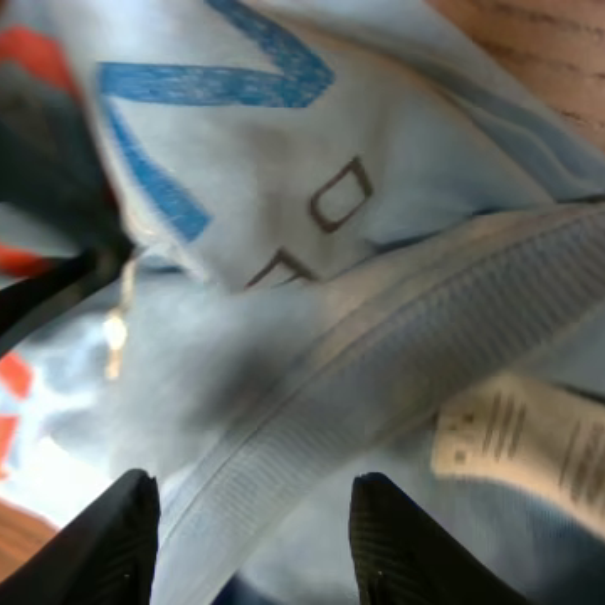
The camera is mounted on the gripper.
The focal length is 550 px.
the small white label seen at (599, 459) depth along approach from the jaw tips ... 1.6 centimetres
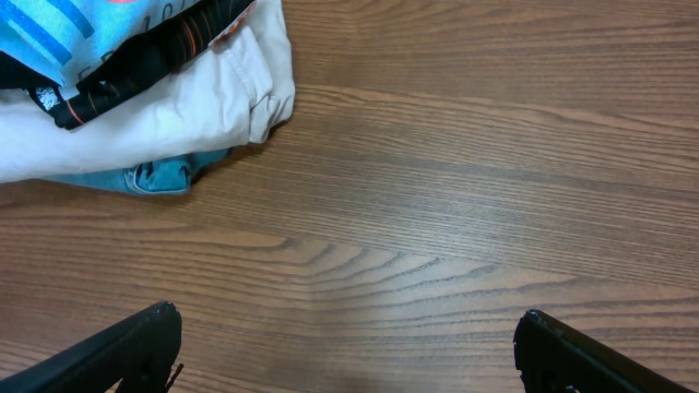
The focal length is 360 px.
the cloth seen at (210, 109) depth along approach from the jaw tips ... 21.6 centimetres
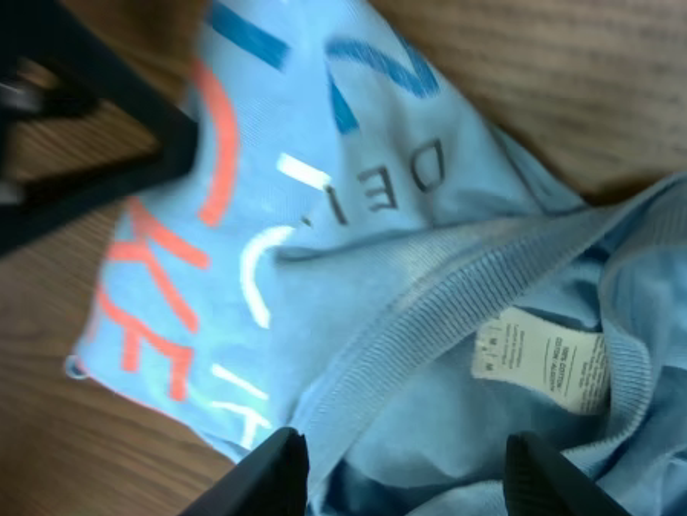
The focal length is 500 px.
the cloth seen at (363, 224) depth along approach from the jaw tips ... 7.7 centimetres
